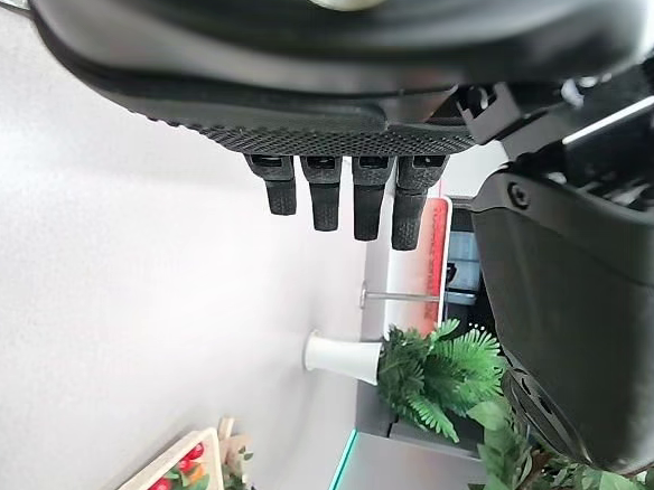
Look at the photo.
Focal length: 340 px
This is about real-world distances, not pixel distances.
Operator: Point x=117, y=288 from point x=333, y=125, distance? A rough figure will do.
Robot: 903 mm
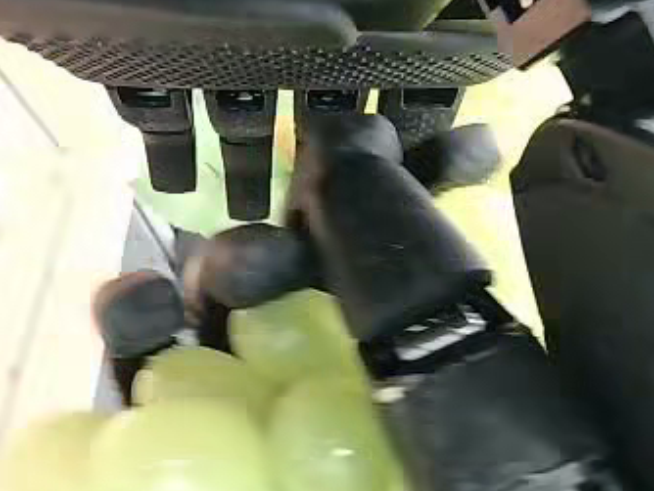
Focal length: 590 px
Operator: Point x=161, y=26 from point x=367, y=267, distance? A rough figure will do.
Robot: 46 mm
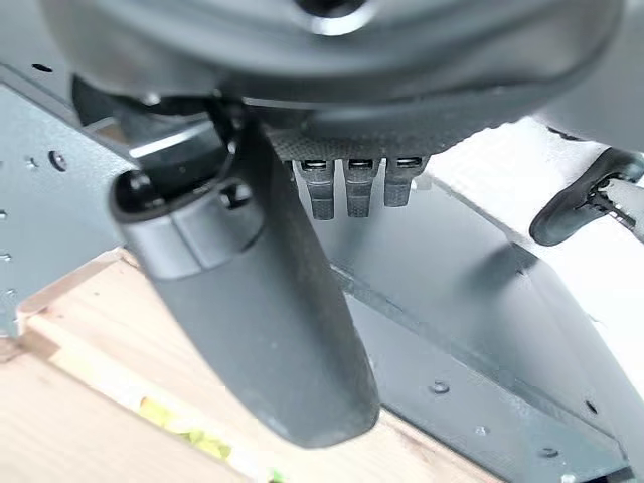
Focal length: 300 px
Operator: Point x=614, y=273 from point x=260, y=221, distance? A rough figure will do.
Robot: 784 mm
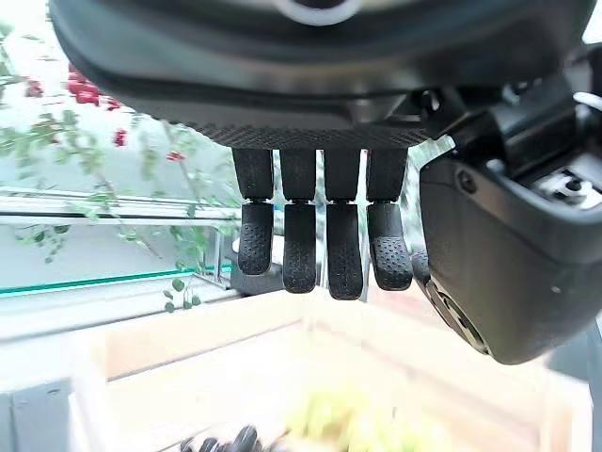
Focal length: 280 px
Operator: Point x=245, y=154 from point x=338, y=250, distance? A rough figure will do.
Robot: 60 mm
